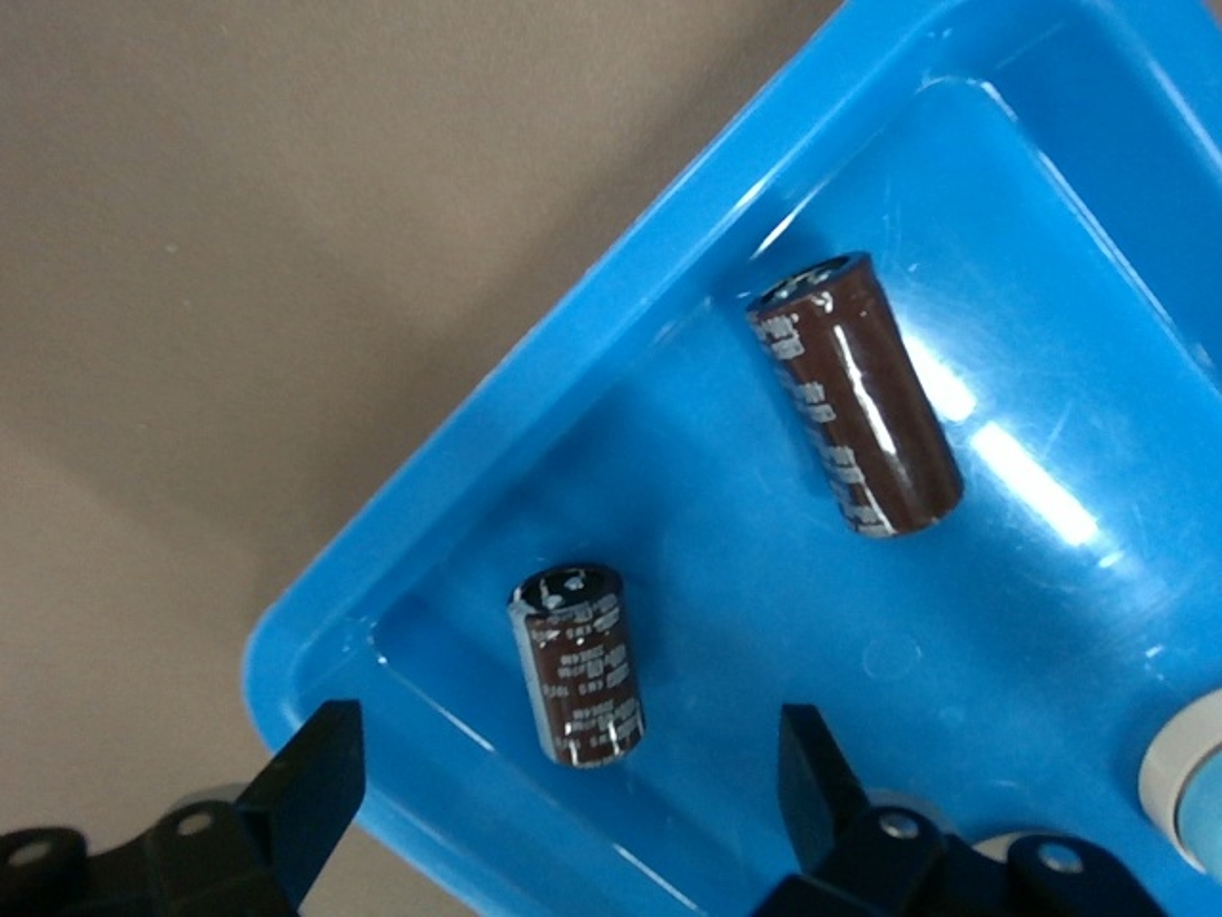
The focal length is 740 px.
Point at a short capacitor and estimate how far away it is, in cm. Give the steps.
Location: (575, 665)
Edge pixels: (559, 566), (593, 767)
Apparent span = √((593 − 559)² + (767 − 566)²) = 204 px
Real span ≈ 5.3 cm
Distance from the camera = focal length × real span / apparent span = 740 × 5.3 / 204 = 19.2 cm
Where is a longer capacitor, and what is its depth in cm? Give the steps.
Location: (854, 394)
Edge pixels: (809, 422), (918, 376)
Apparent span = √((918 − 809)² + (422 − 376)²) = 118 px
Real span ≈ 2.6 cm
Distance from the camera = focal length × real span / apparent span = 740 × 2.6 / 118 = 16.3 cm
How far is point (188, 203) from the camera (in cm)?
17.9
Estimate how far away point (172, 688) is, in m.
0.225
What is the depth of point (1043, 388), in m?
0.186
